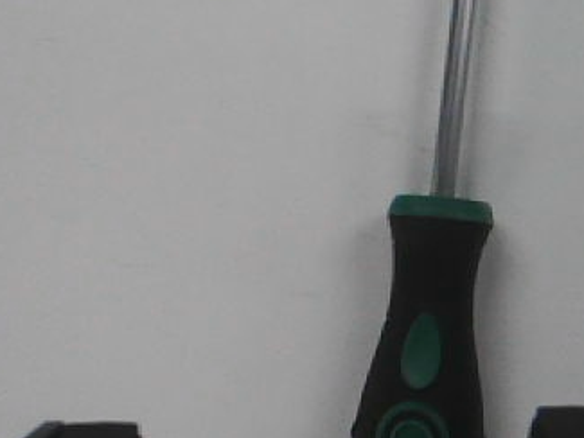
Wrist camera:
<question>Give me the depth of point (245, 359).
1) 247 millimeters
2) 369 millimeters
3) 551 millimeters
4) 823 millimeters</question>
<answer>1)</answer>
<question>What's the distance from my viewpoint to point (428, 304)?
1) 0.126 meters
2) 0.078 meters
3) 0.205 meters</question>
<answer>3)</answer>
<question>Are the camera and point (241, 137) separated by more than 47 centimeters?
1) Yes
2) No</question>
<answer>2)</answer>
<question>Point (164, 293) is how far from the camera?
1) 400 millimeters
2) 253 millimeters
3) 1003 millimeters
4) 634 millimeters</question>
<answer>2)</answer>
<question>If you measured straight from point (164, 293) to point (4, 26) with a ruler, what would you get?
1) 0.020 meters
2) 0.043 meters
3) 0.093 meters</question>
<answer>3)</answer>
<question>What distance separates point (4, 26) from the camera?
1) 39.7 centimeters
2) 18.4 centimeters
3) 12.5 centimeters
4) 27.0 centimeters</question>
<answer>4)</answer>
